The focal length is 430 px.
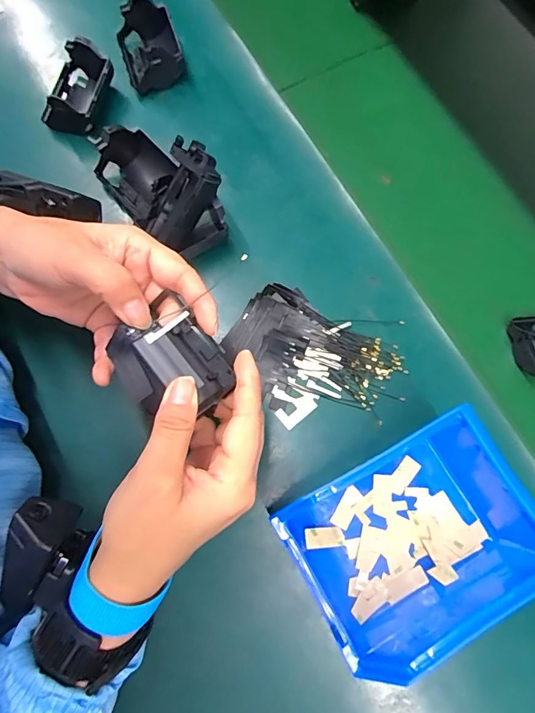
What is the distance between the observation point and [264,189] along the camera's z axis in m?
0.391

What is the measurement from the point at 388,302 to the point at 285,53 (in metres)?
0.297

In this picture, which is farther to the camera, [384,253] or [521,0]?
[521,0]

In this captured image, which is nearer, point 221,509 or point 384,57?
point 221,509

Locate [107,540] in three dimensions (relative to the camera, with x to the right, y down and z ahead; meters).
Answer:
(-0.074, 0.085, 0.197)

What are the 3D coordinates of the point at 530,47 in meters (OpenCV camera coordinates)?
(0.279, -0.327, 0.459)

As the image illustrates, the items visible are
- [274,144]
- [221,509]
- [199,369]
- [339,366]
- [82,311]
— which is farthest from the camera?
[274,144]

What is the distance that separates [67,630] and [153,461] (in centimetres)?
9.9

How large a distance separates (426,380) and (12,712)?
0.326 m

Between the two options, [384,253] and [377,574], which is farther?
[384,253]

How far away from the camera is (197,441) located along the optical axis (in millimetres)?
261

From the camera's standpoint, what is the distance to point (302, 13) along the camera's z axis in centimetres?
46.3

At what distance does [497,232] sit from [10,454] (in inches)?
17.22

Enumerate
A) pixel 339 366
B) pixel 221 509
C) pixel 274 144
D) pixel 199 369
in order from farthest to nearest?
pixel 274 144
pixel 339 366
pixel 199 369
pixel 221 509

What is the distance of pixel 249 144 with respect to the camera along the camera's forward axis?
39.9 cm

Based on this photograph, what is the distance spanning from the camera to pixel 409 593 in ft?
0.969

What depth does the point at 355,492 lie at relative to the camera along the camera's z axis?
0.310 metres

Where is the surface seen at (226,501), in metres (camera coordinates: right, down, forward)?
(-0.019, 0.068, 0.200)

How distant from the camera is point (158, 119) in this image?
0.419 metres

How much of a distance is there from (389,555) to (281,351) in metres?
0.165

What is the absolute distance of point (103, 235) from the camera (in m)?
0.244

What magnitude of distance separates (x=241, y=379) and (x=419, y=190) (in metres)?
0.311

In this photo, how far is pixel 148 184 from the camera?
1.233 ft
